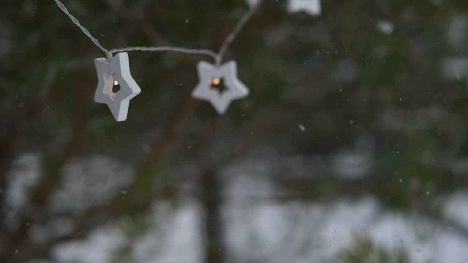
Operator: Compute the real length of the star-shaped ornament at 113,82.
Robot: 1.9 in
